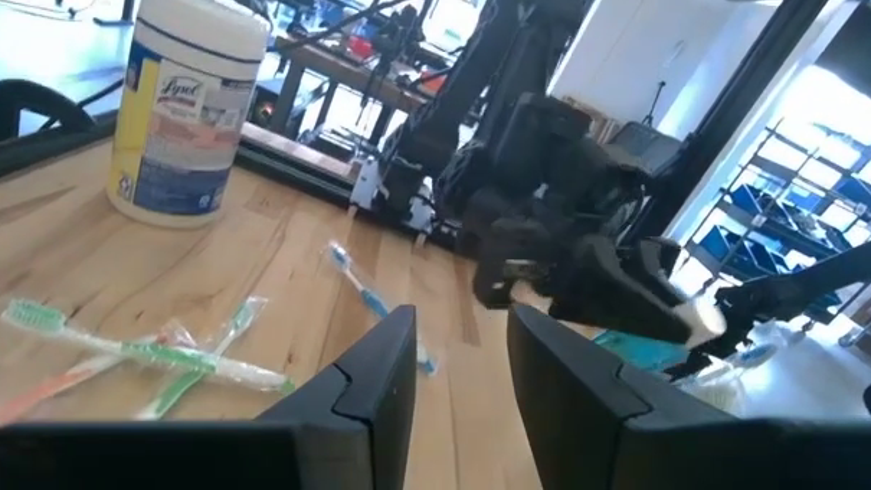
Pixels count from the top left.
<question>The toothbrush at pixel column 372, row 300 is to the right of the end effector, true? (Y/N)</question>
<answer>N</answer>
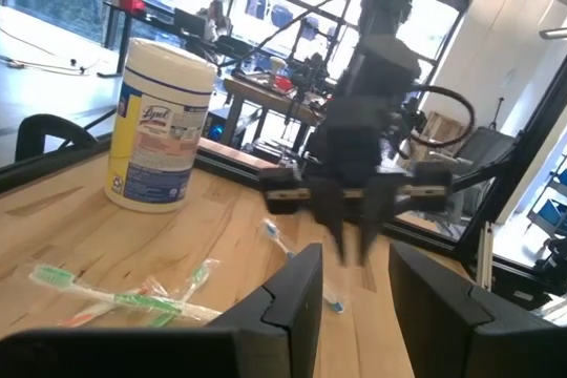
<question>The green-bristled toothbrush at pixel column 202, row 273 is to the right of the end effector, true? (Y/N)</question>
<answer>N</answer>
